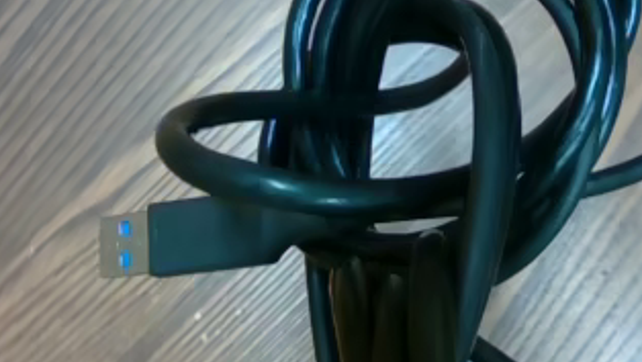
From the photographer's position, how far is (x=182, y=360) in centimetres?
33.8

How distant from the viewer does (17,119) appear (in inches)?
14.13

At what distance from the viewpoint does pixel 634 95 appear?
318 mm

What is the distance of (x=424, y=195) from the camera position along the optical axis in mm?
99

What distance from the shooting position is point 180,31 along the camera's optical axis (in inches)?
13.83

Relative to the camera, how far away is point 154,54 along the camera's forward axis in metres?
0.352

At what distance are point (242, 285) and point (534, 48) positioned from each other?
0.619ft

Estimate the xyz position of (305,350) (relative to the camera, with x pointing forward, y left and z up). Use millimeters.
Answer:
(330, 6, -83)

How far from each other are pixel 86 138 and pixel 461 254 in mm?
300

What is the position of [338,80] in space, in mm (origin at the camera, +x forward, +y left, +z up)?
(115, -3, 17)

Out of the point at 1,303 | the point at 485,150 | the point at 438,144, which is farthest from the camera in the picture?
the point at 1,303

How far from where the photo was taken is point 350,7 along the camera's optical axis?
0.357 ft

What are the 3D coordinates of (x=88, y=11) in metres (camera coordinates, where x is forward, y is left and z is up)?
(0.359, 0.116, 0.087)

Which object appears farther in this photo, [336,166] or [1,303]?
[1,303]

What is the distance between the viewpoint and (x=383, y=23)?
0.108 meters

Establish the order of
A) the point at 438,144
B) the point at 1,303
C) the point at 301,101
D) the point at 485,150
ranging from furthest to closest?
the point at 1,303 > the point at 438,144 > the point at 301,101 > the point at 485,150

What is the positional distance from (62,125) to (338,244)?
28.4 cm

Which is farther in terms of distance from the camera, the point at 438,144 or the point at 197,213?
the point at 438,144

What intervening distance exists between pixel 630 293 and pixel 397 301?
0.268 meters

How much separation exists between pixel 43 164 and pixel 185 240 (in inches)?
10.23

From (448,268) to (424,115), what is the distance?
0.251 meters

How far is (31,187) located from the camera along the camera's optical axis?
0.355 meters
